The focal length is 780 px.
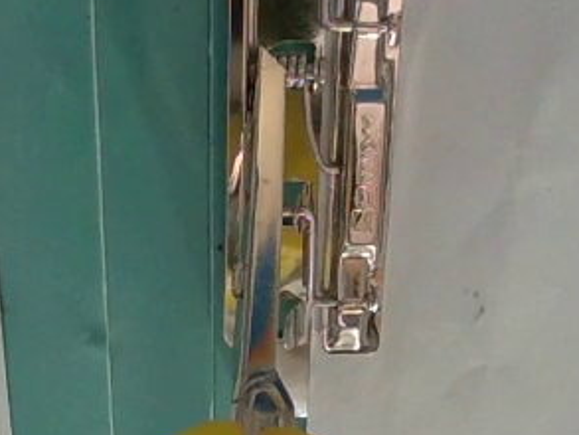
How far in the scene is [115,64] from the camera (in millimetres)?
128

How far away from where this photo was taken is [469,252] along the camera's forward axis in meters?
0.14

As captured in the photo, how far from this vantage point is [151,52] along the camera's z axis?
127 mm

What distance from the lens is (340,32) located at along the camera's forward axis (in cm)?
12.4

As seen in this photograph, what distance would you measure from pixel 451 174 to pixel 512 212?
1.3 cm

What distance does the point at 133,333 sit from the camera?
143 mm

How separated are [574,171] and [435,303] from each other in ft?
0.11

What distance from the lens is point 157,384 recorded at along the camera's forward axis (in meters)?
0.15

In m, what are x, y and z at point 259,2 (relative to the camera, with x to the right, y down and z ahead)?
(-0.005, -0.034, 0.123)

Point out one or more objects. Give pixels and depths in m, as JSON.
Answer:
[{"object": "clamp lever", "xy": [263, 250], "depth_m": 0.127}]

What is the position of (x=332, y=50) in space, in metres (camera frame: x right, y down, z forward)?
(0.007, -0.027, 0.125)

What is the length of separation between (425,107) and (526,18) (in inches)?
0.84

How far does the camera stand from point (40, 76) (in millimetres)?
128

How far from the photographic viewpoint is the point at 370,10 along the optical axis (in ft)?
0.41

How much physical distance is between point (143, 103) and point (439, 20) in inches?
2.01

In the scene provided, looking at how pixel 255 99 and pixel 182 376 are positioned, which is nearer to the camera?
pixel 255 99
